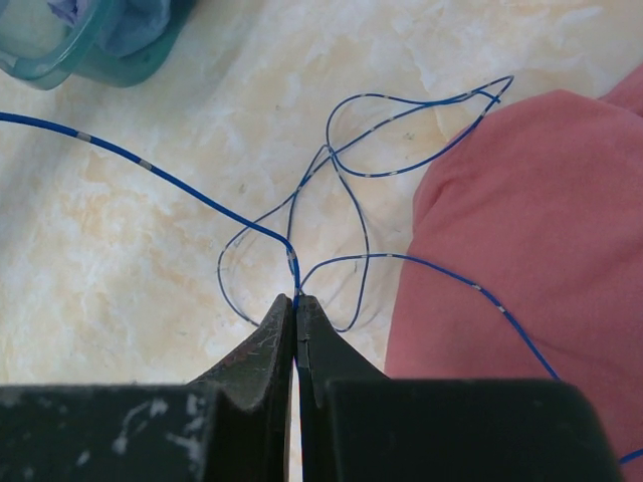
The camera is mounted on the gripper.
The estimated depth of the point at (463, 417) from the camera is 32 millimeters.
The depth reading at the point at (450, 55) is 255 millimeters.
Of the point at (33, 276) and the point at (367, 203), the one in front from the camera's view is the point at (367, 203).
